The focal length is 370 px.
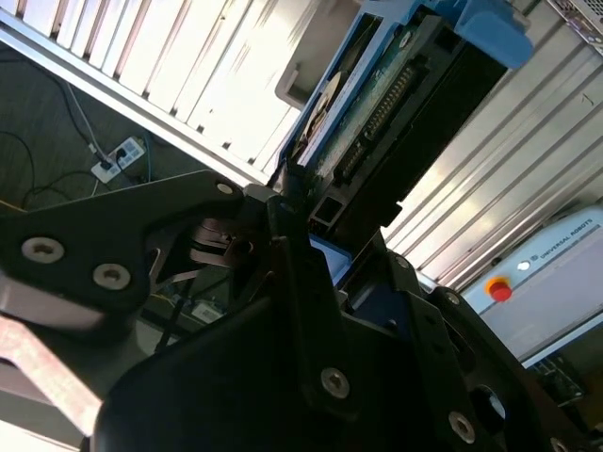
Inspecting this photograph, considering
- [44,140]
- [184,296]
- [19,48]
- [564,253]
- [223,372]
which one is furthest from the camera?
[44,140]

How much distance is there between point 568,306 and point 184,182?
687 millimetres

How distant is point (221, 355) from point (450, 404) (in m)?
0.048

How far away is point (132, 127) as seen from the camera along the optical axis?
135.3cm

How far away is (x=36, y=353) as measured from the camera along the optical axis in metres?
0.066

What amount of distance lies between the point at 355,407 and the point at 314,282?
32 millimetres

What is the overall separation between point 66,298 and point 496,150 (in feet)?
1.778

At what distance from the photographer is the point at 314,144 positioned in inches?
6.54

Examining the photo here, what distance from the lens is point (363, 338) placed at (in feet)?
0.301

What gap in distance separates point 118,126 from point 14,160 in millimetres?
468

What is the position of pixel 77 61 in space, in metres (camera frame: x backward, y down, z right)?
(-0.460, -0.202, -0.277)

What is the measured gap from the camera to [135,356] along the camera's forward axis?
71mm

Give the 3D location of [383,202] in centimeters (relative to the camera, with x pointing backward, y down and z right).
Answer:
(-12.7, -0.7, 2.8)

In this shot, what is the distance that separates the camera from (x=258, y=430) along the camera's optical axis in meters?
0.062

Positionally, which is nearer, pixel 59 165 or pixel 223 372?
pixel 223 372

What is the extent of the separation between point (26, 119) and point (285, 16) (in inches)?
53.70

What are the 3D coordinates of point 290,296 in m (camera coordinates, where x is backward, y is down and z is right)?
(-0.085, 0.017, -0.002)

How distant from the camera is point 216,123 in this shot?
0.498 metres

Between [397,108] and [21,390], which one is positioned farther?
[397,108]

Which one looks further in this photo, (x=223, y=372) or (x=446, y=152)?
(x=446, y=152)

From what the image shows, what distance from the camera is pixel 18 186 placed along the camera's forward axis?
1.499 metres

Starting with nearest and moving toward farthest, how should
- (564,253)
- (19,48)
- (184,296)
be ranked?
(19,48) → (564,253) → (184,296)

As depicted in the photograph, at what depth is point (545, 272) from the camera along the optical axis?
0.554m
